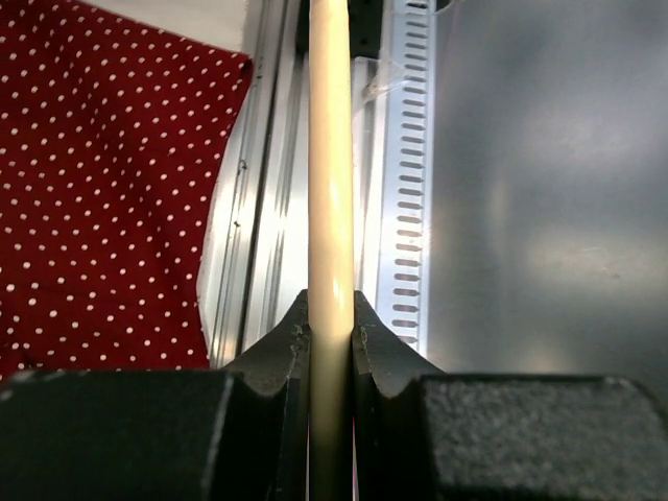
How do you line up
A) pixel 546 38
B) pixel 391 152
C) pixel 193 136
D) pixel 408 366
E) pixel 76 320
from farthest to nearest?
pixel 546 38 → pixel 391 152 → pixel 193 136 → pixel 76 320 → pixel 408 366

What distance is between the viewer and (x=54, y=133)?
0.881ft

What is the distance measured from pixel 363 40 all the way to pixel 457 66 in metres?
0.086

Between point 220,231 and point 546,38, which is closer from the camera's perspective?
point 220,231

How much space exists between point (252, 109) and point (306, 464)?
0.271 meters

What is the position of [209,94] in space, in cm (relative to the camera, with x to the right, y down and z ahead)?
(-8.9, -10.9, 28.6)

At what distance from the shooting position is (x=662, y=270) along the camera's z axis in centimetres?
33.0

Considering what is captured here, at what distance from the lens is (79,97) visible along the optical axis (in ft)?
0.901

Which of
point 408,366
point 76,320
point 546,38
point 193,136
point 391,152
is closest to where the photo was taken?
point 408,366

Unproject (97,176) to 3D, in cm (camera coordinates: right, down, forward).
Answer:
(-15.8, -4.8, 26.9)

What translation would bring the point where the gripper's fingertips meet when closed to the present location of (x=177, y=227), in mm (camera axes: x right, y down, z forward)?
(-100, -32, 114)

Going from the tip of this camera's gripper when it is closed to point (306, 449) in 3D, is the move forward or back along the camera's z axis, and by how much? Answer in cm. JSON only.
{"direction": "back", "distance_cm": 5.7}

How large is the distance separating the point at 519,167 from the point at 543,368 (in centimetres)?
16.1

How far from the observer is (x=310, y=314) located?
107 mm

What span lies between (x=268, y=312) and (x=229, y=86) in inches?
6.37

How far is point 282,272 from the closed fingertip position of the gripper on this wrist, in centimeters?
13.6

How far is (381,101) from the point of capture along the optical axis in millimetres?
329

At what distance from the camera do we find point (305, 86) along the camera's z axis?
1.055 feet

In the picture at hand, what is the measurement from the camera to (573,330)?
30.3 cm

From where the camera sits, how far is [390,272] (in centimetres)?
29.4

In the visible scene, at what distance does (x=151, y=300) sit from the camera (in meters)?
0.254

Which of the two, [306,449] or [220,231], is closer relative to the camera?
[306,449]

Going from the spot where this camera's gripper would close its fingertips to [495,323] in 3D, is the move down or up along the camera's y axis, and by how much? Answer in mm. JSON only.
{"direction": "down", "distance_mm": 36}

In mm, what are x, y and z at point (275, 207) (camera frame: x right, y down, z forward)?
(-43, -30, 293)

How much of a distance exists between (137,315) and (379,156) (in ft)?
0.673

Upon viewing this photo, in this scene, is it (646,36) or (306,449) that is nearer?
(306,449)
